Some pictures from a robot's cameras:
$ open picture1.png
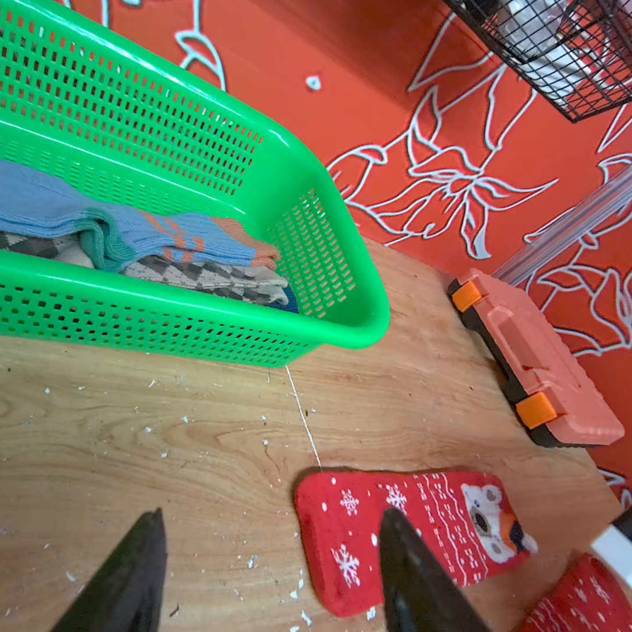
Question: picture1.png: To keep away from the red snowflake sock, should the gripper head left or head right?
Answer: left

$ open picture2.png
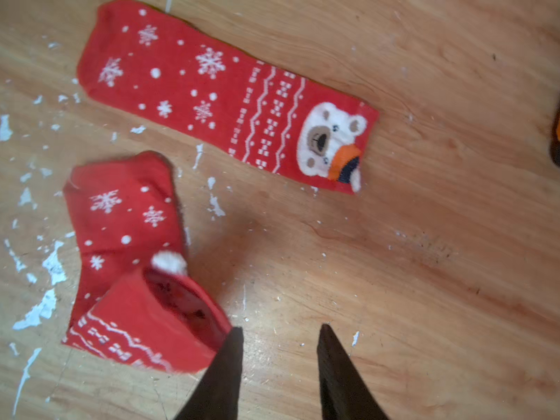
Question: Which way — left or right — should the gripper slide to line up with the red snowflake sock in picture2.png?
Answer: left

